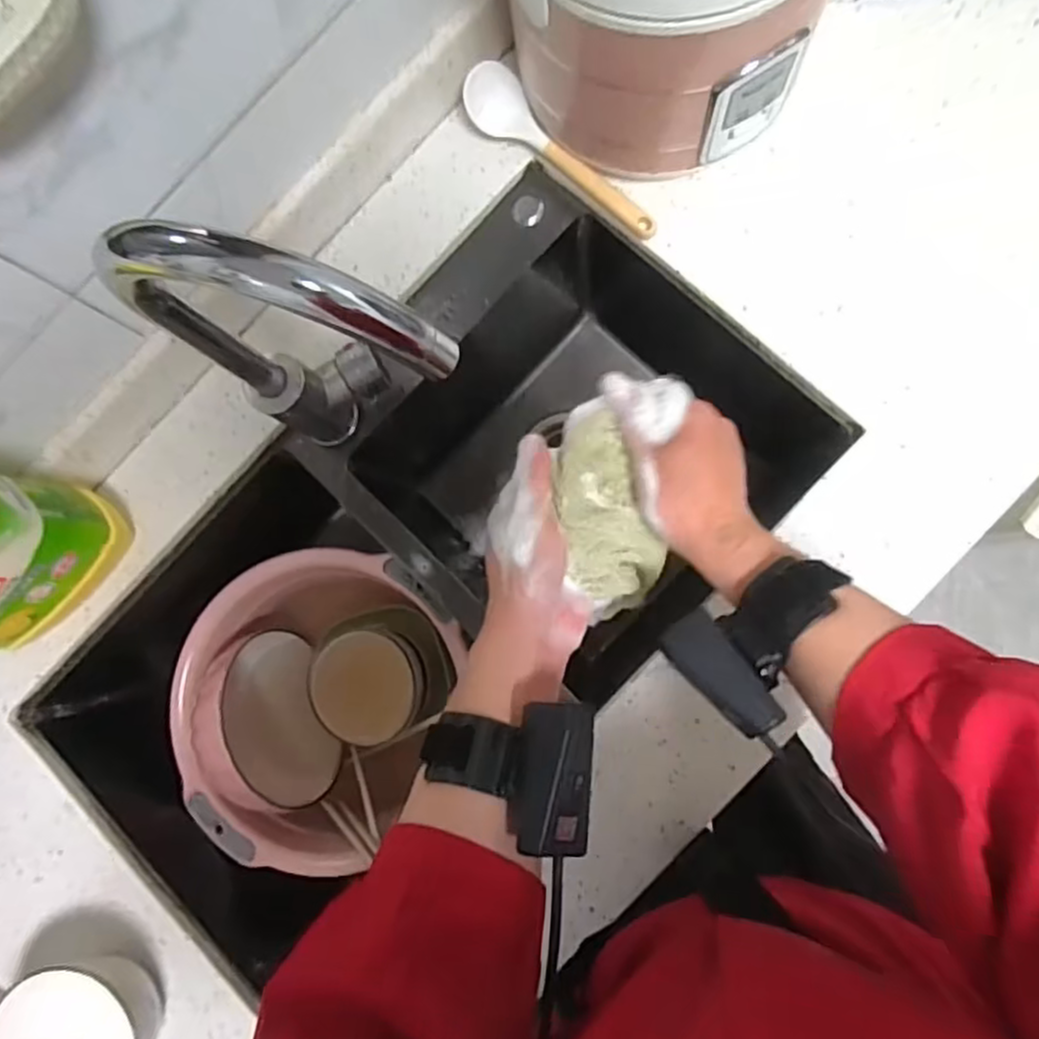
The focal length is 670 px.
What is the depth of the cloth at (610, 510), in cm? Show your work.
Edge pixels: (566, 419), (639, 605)
Physical span: about 12.2 cm
Span in the image = sqrt((639 - 566)^2 + (605 - 419)^2) = 200 px
Depth = focal length * physical span / span in the image = 670 * 12.2 / 200 = 40.9 cm
